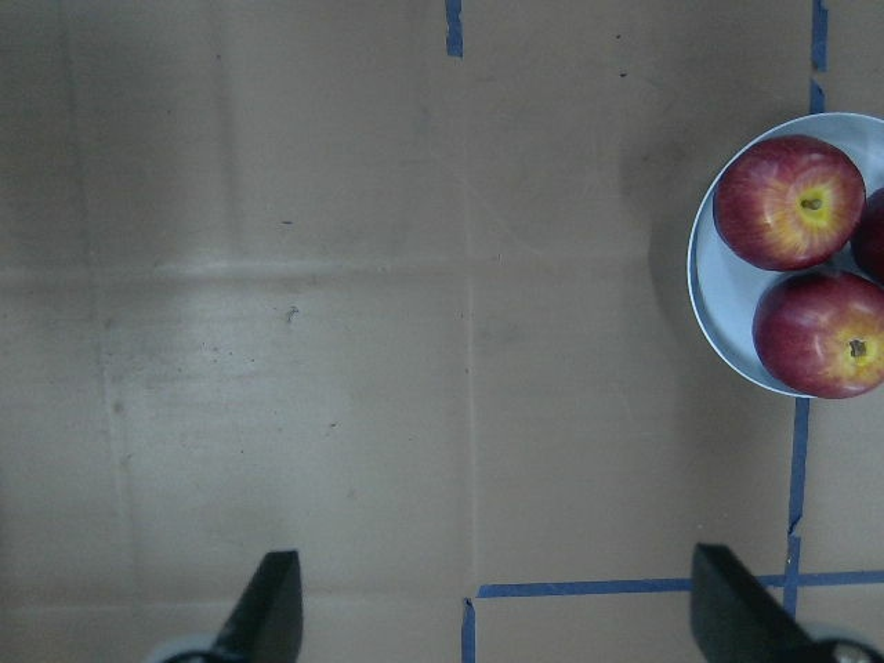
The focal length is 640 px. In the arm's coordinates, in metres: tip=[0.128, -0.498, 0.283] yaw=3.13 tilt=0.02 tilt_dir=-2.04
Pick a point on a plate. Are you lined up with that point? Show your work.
Plate: at (725, 286)
Spot straight below the gripper: (461, 384)
Offset right in the picture ≈ 0.172 m
Offset up in the picture ≈ 0.064 m
Picture right, in the arm's axes = (cos(yaw), sin(yaw)) = (cos(3.13), sin(3.13)) = (-1.000, 0.012)
Picture up, in the arm's axes = (-sin(yaw), cos(yaw)) = (-0.012, -1.000)
Move = offset right * picture right + offset up * picture up = 0.172 * (-1.000, 0.012) + 0.064 * (-0.012, -1.000) = (-0.173, -0.062) m
Target = tip + move = (0.128, -0.498) + (-0.173, -0.062) = (-0.045, -0.560) m
Length of the move = sqrt((-0.173)^2 + (-0.062)^2) = 0.184 m
Lined up (within 0.02 m)? 0.184 >= 0.02, so no
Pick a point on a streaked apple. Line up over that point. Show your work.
Streaked apple: at (790, 196)
Spot straight below the gripper: (461, 384)
Offset right in the picture ≈ 0.180 m
Offset up in the picture ≈ 0.114 m
Picture right, in the arm's axes = (cos(yaw), sin(yaw)) = (cos(3.13), sin(3.13)) = (-1.000, 0.012)
Picture up, in the arm's axes = (-sin(yaw), cos(yaw)) = (-0.012, -1.000)
Move = offset right * picture right + offset up * picture up = 0.180 * (-1.000, 0.012) + 0.114 * (-0.012, -1.000) = (-0.181, -0.112) m
Target = tip + move = (0.128, -0.498) + (-0.181, -0.112) = (-0.053, -0.610) m
Length of the move = sqrt((-0.181)^2 + (-0.112)^2) = 0.213 m
Lined up before moving (within 0.02 m)? 0.213 >= 0.02, so no
